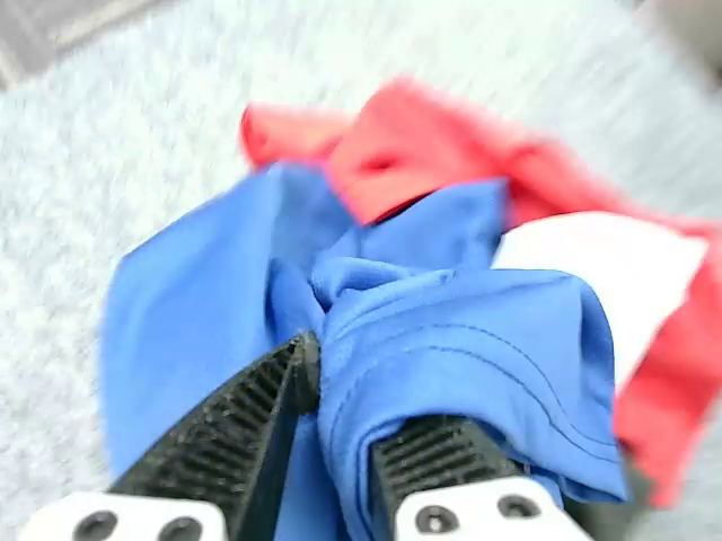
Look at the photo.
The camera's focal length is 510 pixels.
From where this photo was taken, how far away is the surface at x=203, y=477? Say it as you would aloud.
Eight centimetres

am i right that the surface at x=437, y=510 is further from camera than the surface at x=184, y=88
No

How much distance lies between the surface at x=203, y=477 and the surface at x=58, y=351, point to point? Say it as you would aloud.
Twenty-four centimetres

